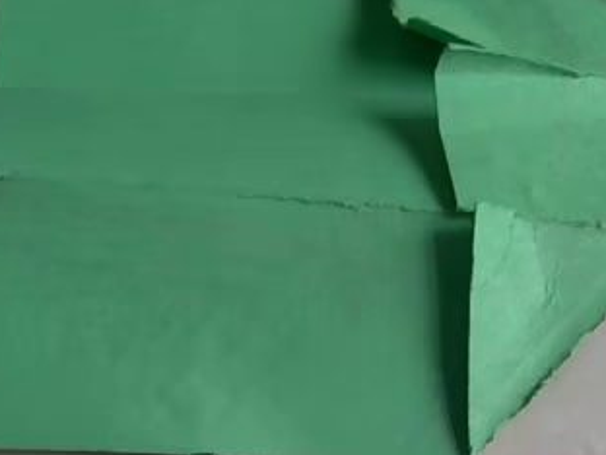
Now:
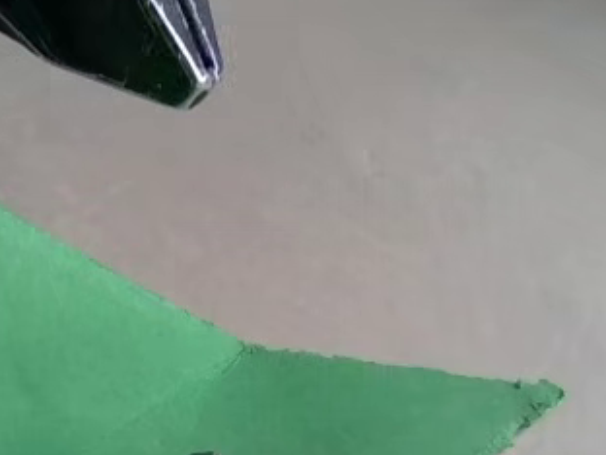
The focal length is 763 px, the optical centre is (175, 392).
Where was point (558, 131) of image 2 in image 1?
out of view
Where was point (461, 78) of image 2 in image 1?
out of view
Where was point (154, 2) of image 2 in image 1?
out of view
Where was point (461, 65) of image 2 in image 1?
out of view
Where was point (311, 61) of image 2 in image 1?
out of view
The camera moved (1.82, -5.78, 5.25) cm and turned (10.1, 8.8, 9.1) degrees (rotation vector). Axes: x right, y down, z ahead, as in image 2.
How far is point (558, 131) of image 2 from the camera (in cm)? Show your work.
In image 1: out of view, so can't triangulate
Estimated depth ≈ 15.6 cm
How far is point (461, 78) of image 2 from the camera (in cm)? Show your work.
In image 1: out of view, so can't triangulate
Estimated depth ≈ 16.4 cm
